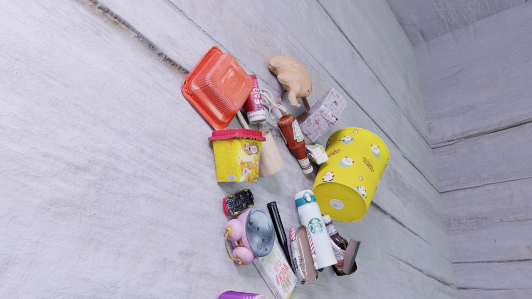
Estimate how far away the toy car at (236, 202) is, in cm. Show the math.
Opposite edges: (223, 209), (253, 196)
True size: about 8.1 cm
Size in pixels = sqrt((253 - 223)^2 + (209 - 196)^2) = 33 px
Focal length: about 380 px
Depth = focal length * true size / size in pixels = 380 * 8.1 / 33 = 93.3 cm
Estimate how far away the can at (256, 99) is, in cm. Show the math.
Opposite edges: (249, 75), (260, 122)
True size: about 13.7 cm
Size in pixels = sqrt((260 - 249)^2 + (122 - 75)^2) = 48 px
Depth = focal length * true size / size in pixels = 380 * 13.7 / 48 = 108.5 cm
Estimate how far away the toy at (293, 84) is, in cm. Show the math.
Opposite edges: (270, 58), (300, 106)
True size: about 18.0 cm
Size in pixels = sqrt((300 - 270)^2 + (106 - 58)^2) = 57 px
Depth = focal length * true size / size in pixels = 380 * 18.0 / 57 = 120.0 cm
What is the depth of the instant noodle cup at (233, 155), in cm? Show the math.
Opposite edges: (208, 139), (265, 139)
True size: about 13.8 cm
Size in pixels = 265 - 208 = 57 px
Depth = focal length * true size / size in pixels = 380 * 13.8 / 57 = 92.0 cm
